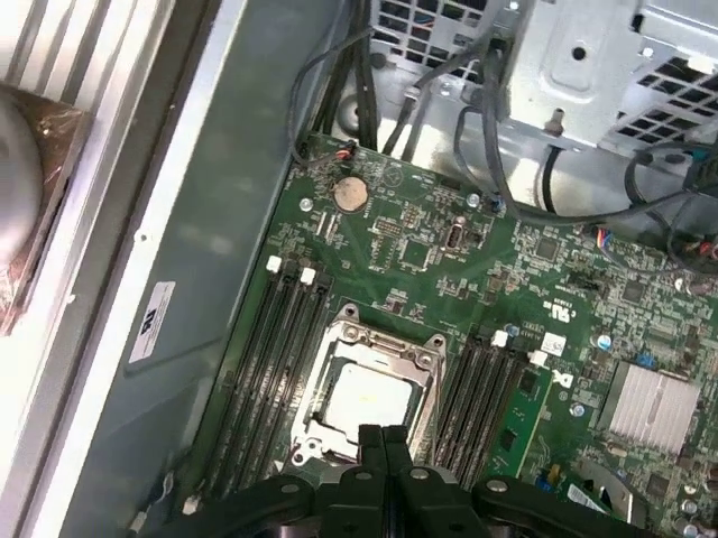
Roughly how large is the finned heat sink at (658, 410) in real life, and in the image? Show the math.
Real span ≈ 4.5 cm
Endpoints: (617, 397), (689, 421)
Apparent span = √((689 − 617)² + (421 − 397)²) = 76 px
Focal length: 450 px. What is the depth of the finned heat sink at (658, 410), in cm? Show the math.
Distance = focal length × real span ÷ apparent span = 450 × 4.5 ÷ 76 = 26.6 cm
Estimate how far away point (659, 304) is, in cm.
26.7
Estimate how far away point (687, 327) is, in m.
0.267
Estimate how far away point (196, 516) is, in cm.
9.2
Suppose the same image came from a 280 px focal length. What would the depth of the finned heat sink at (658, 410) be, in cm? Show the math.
Distance = focal length × real span ÷ apparent span = 280 × 4.5 ÷ 76 = 16.6 cm
